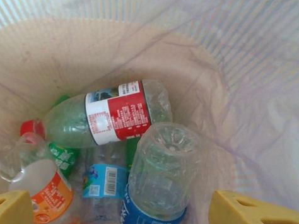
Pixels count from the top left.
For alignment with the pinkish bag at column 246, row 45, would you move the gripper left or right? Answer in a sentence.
Compared with the jaws, the pinkish bag at column 246, row 45 is off to the right.
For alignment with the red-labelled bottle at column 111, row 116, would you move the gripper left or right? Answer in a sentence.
Compared with the jaws, the red-labelled bottle at column 111, row 116 is off to the left.
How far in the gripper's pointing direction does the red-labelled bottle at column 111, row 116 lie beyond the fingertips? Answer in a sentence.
The forward distance from the fingertips along the approach axis to the red-labelled bottle at column 111, row 116 is 16 centimetres.
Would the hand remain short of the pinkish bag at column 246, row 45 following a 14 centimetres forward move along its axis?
No
